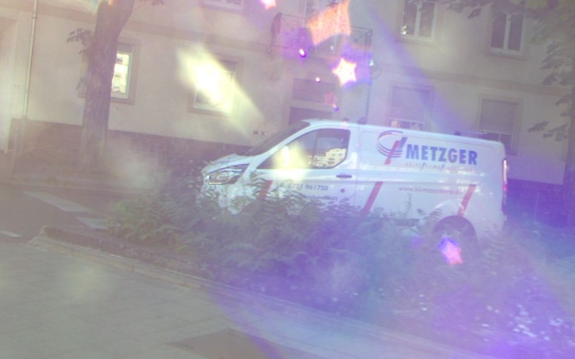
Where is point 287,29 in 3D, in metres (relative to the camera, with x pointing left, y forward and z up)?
(-0.06, 20.89, 4.47)

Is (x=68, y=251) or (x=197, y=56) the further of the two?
(x=197, y=56)

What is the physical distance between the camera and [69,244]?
8084mm

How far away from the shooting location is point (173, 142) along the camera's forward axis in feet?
67.0

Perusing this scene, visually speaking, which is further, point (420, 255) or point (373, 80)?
point (373, 80)

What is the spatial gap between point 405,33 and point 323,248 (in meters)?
20.9

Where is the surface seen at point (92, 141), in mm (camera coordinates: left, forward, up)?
(4494, 16444, 866)

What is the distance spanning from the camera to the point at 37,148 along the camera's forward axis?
19416 millimetres

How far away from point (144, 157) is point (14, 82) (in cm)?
386

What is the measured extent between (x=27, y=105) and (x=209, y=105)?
16.2 feet

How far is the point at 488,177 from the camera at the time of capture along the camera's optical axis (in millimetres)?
10270

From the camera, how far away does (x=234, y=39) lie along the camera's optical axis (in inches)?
812

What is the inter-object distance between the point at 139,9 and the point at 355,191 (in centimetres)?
1226

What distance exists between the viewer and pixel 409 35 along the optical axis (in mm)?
25600

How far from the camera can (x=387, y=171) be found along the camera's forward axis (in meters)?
10.0

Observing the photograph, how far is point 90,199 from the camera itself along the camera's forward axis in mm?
13880

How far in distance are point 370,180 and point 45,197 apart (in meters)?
6.72

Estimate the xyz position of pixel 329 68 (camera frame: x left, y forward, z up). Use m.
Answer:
(-1.36, 21.16, 3.37)

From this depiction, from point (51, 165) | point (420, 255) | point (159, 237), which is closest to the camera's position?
point (420, 255)

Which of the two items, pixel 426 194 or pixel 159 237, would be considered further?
pixel 426 194

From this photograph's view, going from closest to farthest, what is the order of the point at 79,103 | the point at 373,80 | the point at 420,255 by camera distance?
the point at 420,255, the point at 79,103, the point at 373,80

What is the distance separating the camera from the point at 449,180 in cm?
1016

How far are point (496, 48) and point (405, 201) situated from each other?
13.3 metres
